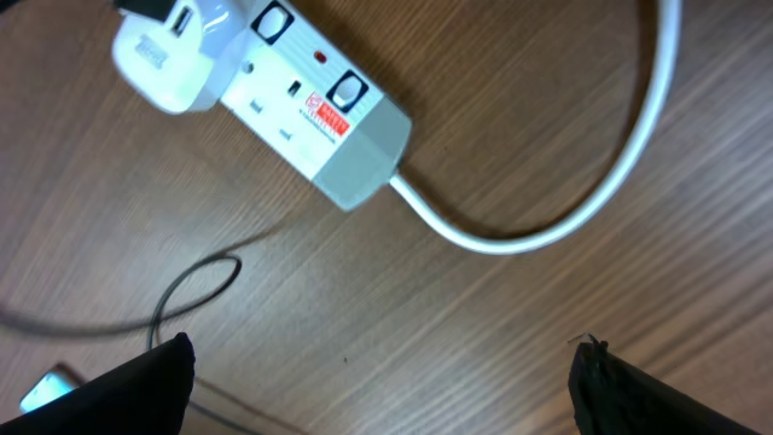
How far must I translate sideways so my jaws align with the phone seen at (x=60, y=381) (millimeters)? 283mm left or so.
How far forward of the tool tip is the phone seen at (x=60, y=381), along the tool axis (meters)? 0.176m.
